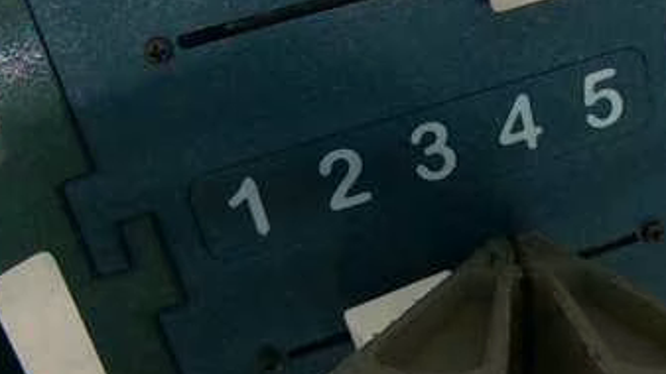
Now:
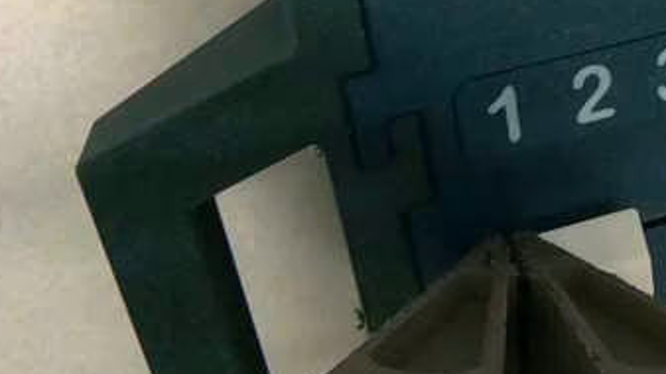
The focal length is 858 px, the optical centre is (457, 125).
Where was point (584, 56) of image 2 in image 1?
[326, 141]
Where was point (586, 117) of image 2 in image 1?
[339, 203]
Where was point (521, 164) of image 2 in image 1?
[274, 256]
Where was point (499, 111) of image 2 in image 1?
[241, 204]
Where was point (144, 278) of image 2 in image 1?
out of view
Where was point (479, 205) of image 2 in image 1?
[236, 302]
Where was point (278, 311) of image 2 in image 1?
out of view
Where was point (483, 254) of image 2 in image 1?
on the gripper
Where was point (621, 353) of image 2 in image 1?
on the gripper
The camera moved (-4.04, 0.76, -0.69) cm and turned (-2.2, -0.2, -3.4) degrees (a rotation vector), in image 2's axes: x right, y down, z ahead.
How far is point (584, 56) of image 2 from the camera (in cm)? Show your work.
Same point in image 1: (326, 141)
Lens distortion: small
With the camera's turn undone = (326, 141) rotated by (2.2, 0.2, 3.4) degrees = (329, 100)
Shift in x = 329 - 584 = -255 px
Pixels from centre = 329 - 457 = -128 px
Depth = (focal length * move right - pixels from centre * move ahead) / shift = (858 * (-4.04) - (-128) * (-0.69)) / (-255) = (-3466.32 - 88.32) / (-255) = -3554.64 / (-255) = 13.9 cm
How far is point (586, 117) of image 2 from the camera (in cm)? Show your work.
Same point in image 1: (339, 203)
Lens distortion: small
With the camera's turn undone = (339, 203) rotated by (2.2, 0.2, 3.4) degrees = (339, 163)
Shift in x = 339 - 586 = -247 px
Pixels from centre = 339 - 457 = -118 px
Depth = (focal length * move right - pixels from centre * move ahead) / shift = (858 * (-4.04) - (-118) * (-0.69)) / (-247) = (-3466.32 - 81.42) / (-247) = -3547.74 / (-247) = 14.4 cm
